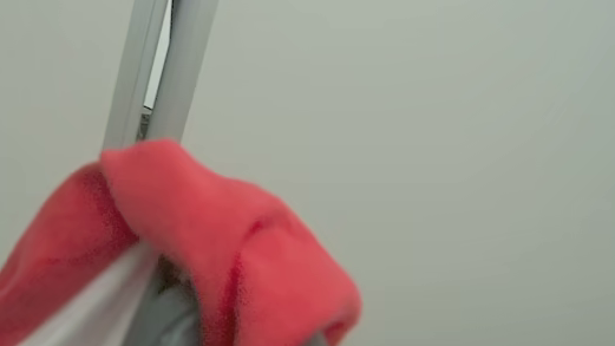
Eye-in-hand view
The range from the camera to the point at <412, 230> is 72.6 cm.
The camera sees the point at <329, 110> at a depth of 62.9 cm.
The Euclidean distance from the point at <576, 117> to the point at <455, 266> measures 24.3 cm.
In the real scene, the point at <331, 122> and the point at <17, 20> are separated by 32.8 cm, point to point.
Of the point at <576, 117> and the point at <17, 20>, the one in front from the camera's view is the point at <17, 20>.
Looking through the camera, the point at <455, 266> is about 77.2 cm away.
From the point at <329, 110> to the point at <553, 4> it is 30.0 cm.
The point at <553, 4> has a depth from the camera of 70.9 cm.
